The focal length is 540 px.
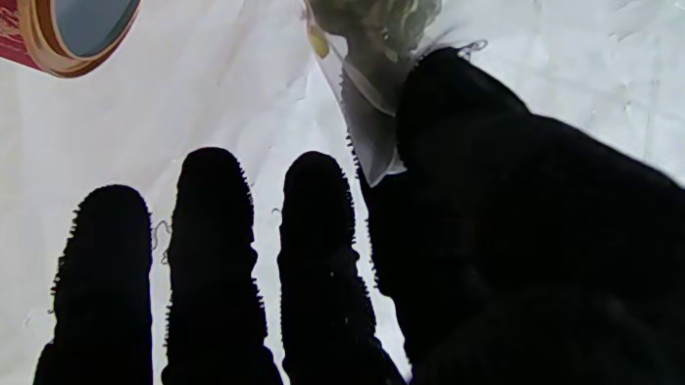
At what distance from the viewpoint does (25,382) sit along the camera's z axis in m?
0.355

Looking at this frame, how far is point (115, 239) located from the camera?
10.4cm

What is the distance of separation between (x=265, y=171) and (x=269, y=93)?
0.241ft

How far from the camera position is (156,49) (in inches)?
17.80

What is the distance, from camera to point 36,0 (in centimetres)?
16.0

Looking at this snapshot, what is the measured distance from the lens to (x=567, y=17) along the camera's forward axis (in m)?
0.529

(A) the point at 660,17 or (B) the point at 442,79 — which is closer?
(B) the point at 442,79

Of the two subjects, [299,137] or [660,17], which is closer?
[299,137]

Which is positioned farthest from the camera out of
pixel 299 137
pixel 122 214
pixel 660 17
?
pixel 660 17

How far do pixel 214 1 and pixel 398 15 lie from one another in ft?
1.436

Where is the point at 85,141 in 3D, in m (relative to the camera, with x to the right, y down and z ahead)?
(-0.204, -0.041, 0.416)

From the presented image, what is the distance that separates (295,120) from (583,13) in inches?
12.66

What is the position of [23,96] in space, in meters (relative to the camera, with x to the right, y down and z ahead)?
(-0.263, -0.079, 0.423)

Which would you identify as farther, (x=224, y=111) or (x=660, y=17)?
(x=660, y=17)

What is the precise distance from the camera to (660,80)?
0.520 meters

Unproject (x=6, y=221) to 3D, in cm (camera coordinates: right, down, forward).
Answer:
(-24.7, 2.1, 38.9)

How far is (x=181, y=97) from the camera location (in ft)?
1.433

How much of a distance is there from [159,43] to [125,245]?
1.300 ft

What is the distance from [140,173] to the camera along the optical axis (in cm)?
40.9

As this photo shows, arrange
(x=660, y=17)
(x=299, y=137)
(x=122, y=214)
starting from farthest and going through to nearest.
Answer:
(x=660, y=17)
(x=299, y=137)
(x=122, y=214)

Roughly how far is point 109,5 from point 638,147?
0.464 meters

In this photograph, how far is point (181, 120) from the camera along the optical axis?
42.9 cm
